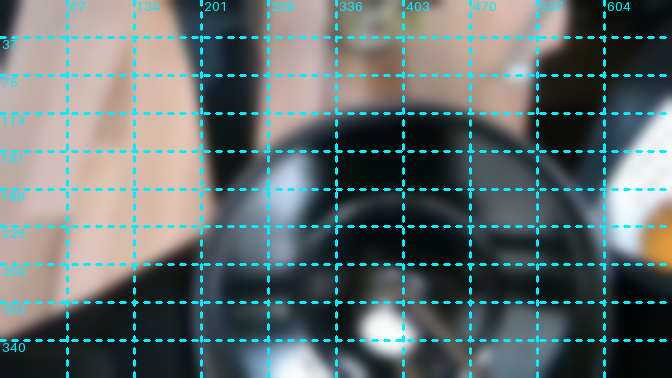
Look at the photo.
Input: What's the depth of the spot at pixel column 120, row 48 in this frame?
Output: 454 millimeters.
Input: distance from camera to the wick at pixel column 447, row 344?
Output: 83 millimeters.
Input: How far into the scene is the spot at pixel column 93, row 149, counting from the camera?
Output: 427 millimeters.
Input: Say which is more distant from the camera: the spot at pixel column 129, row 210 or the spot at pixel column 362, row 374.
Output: The spot at pixel column 129, row 210.
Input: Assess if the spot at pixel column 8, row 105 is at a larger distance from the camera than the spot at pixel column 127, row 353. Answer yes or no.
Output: Yes.
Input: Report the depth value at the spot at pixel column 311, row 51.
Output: 448 millimeters.
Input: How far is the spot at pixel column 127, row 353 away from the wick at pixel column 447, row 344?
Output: 54 millimeters.
